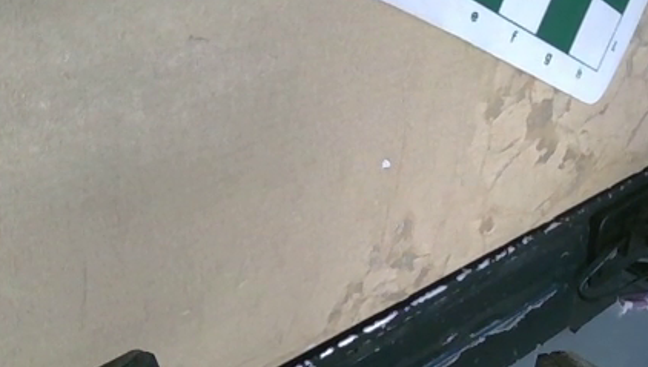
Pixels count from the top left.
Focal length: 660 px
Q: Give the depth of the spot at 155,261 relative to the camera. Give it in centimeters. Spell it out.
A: twenty-nine centimetres
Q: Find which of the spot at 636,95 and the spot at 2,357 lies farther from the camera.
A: the spot at 636,95
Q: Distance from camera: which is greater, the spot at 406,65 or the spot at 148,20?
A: the spot at 406,65
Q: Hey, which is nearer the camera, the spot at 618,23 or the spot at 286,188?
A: the spot at 286,188
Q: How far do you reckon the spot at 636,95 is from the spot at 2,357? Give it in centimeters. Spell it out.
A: forty-three centimetres
